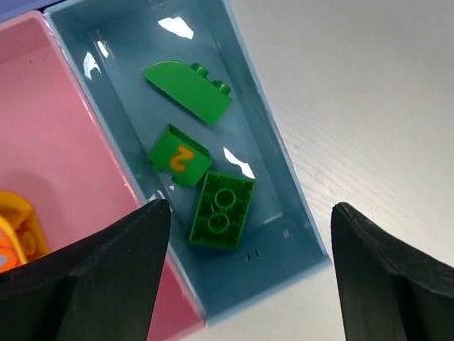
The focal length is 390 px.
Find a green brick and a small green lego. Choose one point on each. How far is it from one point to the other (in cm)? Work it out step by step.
Green brick: at (178, 154), depth ~ 22.0 cm
Small green lego: at (224, 199), depth ~ 24.1 cm
Difference in the image plane ~ 3.6 cm
Depth difference = 24.1 - 22.0 = 2.1 cm
Total distance = sqrt(difference in the image plane**2 + depth difference**2) = sqrt(3.6**2 + 2.1**2) = 4.2 cm
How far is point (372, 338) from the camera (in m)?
0.092
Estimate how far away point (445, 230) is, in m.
0.316
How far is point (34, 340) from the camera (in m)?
0.064
